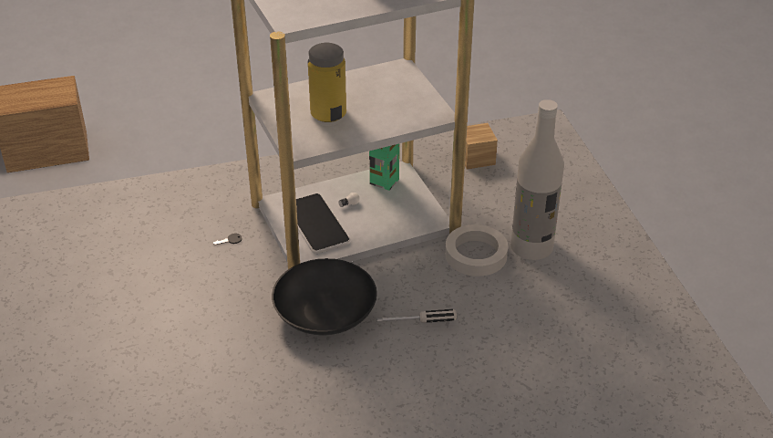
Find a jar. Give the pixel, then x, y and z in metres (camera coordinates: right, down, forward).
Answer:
[327, 82], at (-0.094, -0.219, 1.757)

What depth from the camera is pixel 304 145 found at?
176.4 cm

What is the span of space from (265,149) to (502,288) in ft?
5.65

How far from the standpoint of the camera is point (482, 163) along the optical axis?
6.965ft

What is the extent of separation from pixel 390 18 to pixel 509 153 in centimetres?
59.7

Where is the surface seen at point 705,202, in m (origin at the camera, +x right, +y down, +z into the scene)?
(0.947, -0.050, 3.251)

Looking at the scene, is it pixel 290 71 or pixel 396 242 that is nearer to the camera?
pixel 396 242

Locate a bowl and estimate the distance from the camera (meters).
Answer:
(324, 296), 1.846 meters

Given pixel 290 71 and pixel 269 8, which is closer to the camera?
pixel 269 8

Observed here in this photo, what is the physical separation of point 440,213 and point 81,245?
0.65 meters

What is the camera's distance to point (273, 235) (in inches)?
77.46

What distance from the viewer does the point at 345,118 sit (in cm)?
182.3

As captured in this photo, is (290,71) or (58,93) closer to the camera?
(58,93)

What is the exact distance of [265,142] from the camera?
3478 mm

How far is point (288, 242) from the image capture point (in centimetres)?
182.3

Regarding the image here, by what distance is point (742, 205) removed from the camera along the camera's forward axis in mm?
3238

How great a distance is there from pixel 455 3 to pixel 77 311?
0.80 metres

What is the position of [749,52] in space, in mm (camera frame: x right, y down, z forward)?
(1293, -592, 3897)

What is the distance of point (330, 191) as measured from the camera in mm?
2044
